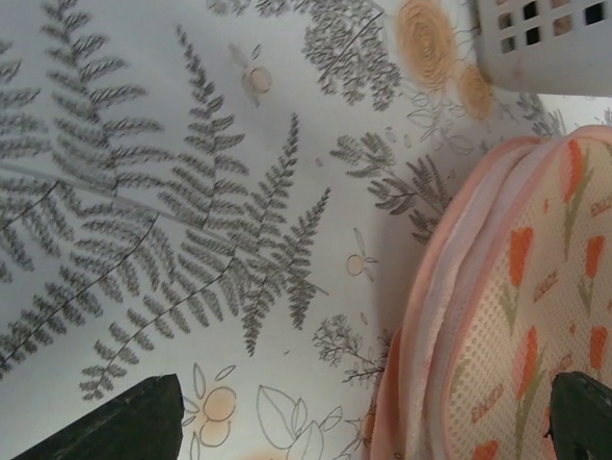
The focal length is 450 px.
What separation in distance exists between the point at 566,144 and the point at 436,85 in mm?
61

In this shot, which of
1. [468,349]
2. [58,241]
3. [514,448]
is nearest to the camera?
[58,241]

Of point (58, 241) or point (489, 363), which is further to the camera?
point (489, 363)

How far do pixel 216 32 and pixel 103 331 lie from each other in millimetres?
88

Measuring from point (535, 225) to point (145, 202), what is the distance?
13.5 cm

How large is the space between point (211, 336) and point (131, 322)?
23 mm

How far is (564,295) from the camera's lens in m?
0.191

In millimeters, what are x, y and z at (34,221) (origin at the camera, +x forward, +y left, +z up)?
(110, 62, 2)

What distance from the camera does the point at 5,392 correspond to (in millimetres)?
107

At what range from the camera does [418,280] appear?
15.7 centimetres

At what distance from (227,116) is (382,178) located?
2.70 inches

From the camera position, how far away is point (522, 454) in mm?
176

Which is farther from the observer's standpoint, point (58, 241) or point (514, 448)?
point (514, 448)

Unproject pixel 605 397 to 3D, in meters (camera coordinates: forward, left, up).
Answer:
(0.069, -0.050, -0.028)

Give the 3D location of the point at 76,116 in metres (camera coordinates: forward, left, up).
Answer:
(0.114, 0.055, 0.027)

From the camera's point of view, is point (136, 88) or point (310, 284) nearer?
point (136, 88)

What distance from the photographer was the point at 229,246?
139 mm

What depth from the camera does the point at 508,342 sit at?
165mm

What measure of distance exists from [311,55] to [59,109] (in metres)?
0.080

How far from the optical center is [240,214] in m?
0.141

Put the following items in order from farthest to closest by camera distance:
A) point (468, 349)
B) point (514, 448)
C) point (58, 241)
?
1. point (514, 448)
2. point (468, 349)
3. point (58, 241)

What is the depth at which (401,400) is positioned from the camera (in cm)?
16.2

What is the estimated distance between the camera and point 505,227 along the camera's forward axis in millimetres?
152
